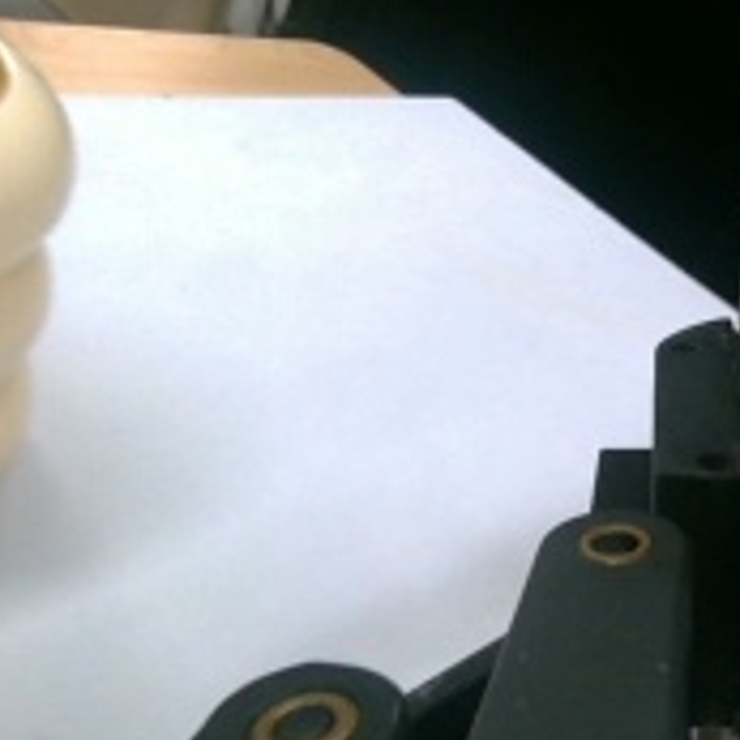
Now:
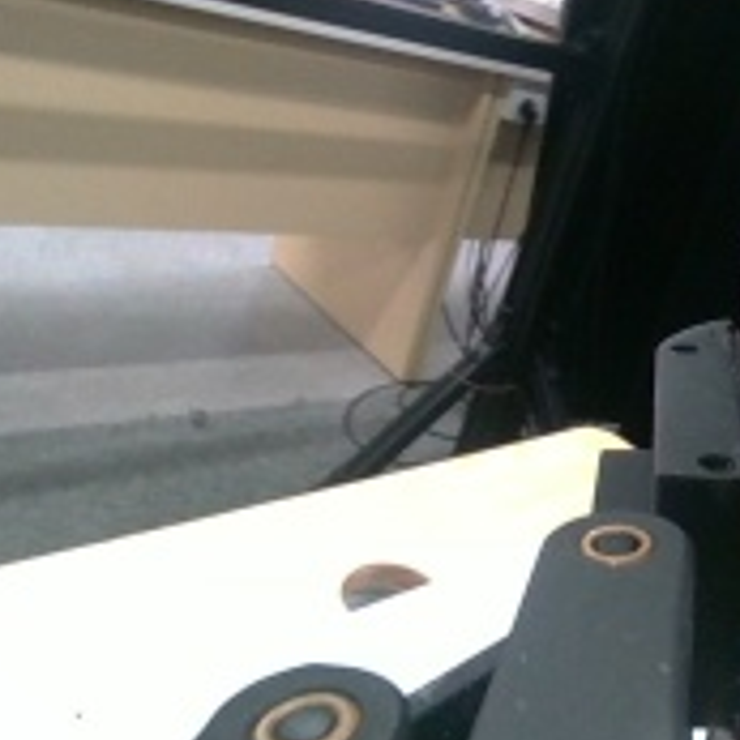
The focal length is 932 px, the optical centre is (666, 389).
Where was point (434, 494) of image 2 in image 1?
[102, 47]
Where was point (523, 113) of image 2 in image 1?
out of view
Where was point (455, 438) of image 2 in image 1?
hidden
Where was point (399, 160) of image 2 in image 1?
out of view
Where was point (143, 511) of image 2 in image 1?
out of view
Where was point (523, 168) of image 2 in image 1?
out of view
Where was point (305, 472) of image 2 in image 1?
hidden
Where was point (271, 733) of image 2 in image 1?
on the gripper
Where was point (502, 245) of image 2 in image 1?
out of view
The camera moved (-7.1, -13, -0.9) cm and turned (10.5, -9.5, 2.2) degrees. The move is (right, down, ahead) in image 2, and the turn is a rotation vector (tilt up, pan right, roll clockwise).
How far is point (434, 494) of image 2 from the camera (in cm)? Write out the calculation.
In image 1: (102, 47)
Lens distortion: small
Corrected for the turn = (102, 47) rotated by (-10.5, 9.5, -2.2) degrees = (307, 266)
Parallax in y = 266 − 494 = -228 px
Pixels from centre = 266 − 389 = -123 px
Depth = (focal length × move down − pixels from centre × move ahead) / parallax = (932 × (-13) − (-123) × (-0.9)) / (-228) = (-12116 − 110.7) / (-228) = -12226.7 / (-228) = 53.6 cm
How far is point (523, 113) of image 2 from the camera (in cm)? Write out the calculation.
In image 1: out of view, so can't triangulate
Depth by eye ≈ 178.8 cm
